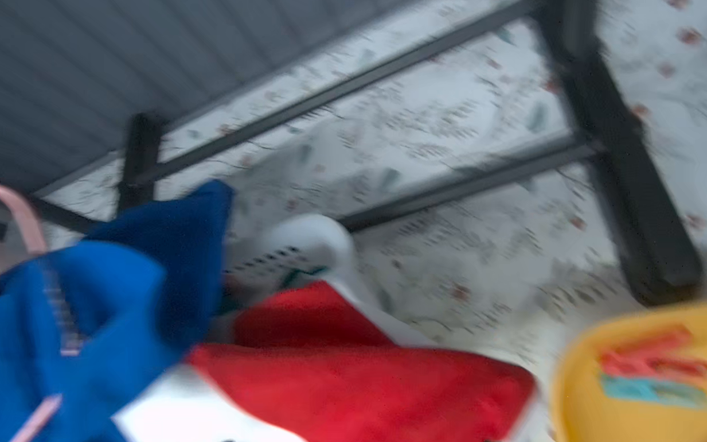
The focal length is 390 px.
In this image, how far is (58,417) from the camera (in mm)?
185

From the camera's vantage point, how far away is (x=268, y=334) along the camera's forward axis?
0.721 ft

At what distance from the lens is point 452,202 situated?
361 mm

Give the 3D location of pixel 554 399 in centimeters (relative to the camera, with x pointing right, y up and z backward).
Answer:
(11.9, -9.9, -21.9)

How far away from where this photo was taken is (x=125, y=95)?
600 millimetres

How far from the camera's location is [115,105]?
614mm

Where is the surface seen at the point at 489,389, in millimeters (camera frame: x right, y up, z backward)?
(61, -70, -166)

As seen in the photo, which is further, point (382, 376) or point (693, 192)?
point (693, 192)

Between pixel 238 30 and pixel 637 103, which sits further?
pixel 238 30

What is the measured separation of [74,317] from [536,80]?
40.3cm

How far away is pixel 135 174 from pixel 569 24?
540mm

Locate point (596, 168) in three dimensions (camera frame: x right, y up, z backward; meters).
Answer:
(0.193, 0.038, -0.304)

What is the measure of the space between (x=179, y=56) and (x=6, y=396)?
0.463 metres

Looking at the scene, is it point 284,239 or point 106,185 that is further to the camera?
point 106,185

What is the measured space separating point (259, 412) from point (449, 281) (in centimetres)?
21.3

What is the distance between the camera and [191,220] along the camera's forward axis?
0.256 meters

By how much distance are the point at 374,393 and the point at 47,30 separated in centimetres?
59.2

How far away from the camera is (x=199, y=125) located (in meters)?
0.584

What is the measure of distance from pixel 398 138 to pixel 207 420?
322mm

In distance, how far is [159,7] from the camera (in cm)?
49.5

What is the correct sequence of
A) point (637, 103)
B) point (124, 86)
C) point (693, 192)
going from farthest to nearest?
1. point (124, 86)
2. point (637, 103)
3. point (693, 192)

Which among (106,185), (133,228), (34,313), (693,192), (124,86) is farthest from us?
(106,185)

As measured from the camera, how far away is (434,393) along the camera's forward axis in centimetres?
16.7
